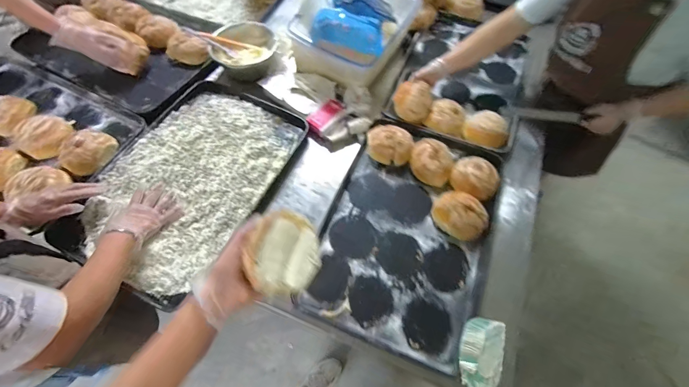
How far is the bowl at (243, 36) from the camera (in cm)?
99.5
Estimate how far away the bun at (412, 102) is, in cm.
90.0
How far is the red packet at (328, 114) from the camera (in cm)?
91.5
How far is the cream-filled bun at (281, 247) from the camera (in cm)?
49.4
